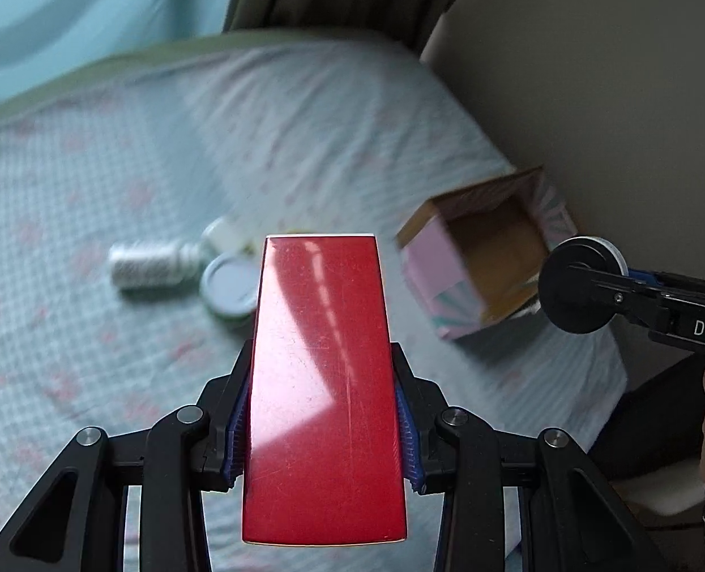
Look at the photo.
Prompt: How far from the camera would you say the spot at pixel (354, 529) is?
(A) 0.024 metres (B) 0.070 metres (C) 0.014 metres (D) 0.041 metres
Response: B

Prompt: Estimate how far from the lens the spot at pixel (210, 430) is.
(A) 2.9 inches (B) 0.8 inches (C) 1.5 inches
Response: A

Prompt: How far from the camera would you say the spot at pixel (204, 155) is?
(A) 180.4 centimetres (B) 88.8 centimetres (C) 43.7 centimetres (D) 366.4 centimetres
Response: C

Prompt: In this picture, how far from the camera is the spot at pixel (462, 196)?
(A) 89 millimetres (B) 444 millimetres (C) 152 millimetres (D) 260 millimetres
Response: B

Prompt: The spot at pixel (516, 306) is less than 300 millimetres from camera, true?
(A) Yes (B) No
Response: B

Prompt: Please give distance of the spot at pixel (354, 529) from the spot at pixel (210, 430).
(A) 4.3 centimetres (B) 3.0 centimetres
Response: A

